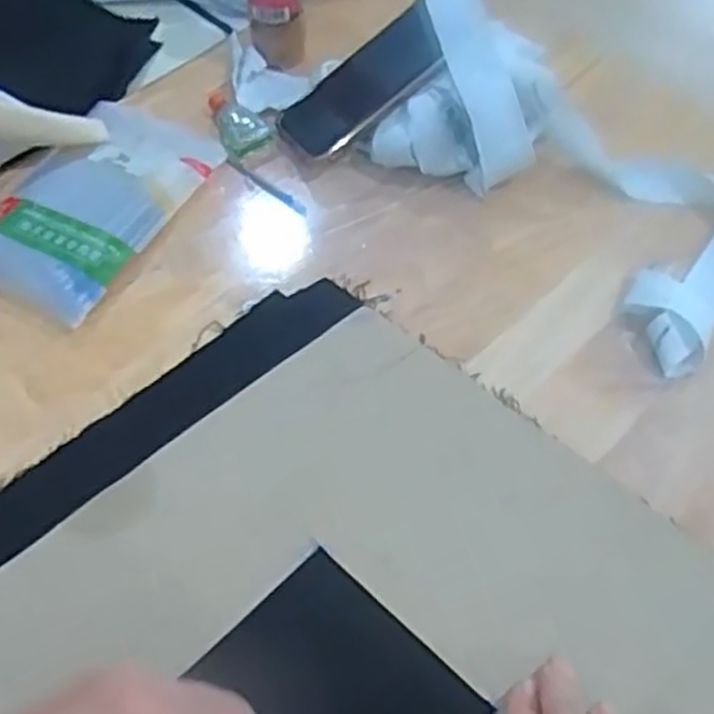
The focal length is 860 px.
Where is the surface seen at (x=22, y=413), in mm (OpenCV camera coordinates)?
(-194, 32, 497)

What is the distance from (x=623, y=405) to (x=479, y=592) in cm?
14.6

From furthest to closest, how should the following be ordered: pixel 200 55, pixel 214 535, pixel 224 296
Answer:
pixel 200 55
pixel 224 296
pixel 214 535

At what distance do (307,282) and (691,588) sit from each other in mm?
287

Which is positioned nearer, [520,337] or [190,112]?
[520,337]

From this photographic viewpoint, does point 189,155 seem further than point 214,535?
Yes

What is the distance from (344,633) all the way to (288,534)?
58mm

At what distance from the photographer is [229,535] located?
0.442 meters

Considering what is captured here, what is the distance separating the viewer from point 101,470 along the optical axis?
46.7cm

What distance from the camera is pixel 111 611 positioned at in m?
0.422

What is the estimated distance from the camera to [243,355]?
51.2cm

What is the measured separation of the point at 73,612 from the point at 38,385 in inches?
5.85

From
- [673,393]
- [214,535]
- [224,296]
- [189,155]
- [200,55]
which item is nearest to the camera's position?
[214,535]

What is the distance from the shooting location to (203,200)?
59.3 centimetres

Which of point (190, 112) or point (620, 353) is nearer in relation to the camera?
point (620, 353)

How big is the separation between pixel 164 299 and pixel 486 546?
256 millimetres

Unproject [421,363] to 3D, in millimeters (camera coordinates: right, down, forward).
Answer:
(38, 4, 504)

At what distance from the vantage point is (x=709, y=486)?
464 millimetres

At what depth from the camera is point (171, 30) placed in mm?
714

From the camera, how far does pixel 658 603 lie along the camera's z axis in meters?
0.416

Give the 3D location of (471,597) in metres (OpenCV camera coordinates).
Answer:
(0.056, 0.117, 0.418)

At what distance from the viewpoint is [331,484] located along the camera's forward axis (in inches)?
17.91

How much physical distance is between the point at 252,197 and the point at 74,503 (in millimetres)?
247
